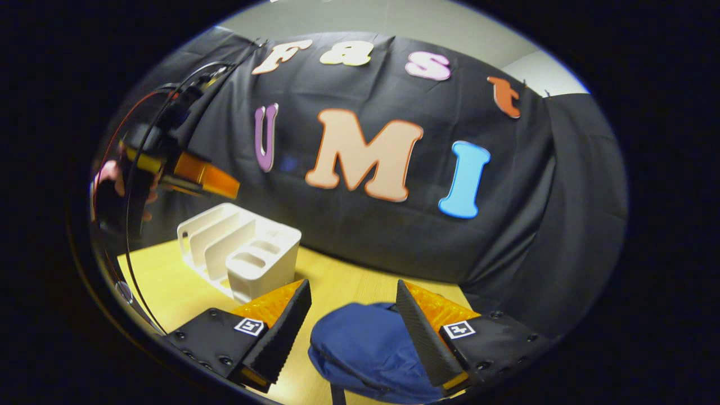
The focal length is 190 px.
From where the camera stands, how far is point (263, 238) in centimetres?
40.9

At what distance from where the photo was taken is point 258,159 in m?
0.591

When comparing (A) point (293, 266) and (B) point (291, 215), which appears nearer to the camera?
(A) point (293, 266)

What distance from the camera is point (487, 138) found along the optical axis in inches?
19.21

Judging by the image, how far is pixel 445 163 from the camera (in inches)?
21.32

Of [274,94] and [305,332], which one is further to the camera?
[274,94]

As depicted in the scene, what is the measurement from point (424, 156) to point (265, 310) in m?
0.600

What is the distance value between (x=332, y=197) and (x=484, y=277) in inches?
29.89

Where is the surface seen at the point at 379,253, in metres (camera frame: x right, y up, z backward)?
(0.072, -0.199, -0.665)

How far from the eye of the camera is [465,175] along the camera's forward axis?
0.537 m

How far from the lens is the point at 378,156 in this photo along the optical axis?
565mm

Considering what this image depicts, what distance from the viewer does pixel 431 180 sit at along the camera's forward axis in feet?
1.856

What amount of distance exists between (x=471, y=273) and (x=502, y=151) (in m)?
0.574

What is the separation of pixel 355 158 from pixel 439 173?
0.286 metres

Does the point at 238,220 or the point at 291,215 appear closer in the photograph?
the point at 238,220

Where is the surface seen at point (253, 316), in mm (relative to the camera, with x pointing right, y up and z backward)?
(-59, -69, -69)

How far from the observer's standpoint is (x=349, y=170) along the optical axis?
1.952ft
